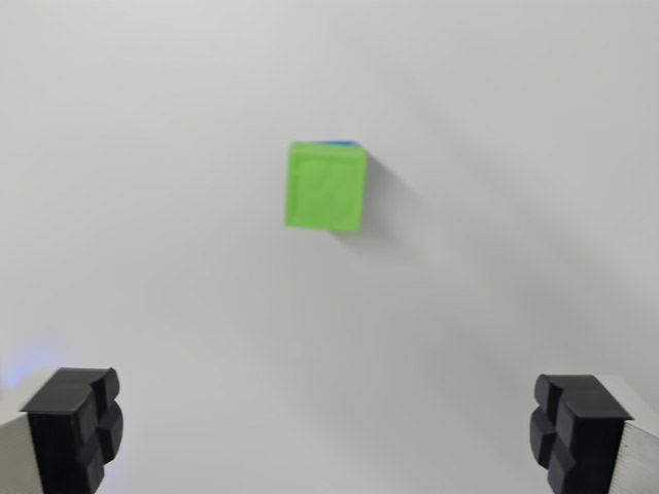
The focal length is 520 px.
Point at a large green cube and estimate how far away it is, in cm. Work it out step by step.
Position in the image: (325, 172)
Edge pixels: (287, 183), (363, 189)
Apparent size = √((363 − 287)² + (189 − 183)²) = 76 px
Real size ≈ 5.2 cm
Depth = focal length × real size ÷ apparent size = 520 × 5.2 ÷ 76 = 35.6 cm
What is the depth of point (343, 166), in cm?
35.5
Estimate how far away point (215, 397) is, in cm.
51.8
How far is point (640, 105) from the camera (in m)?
0.449
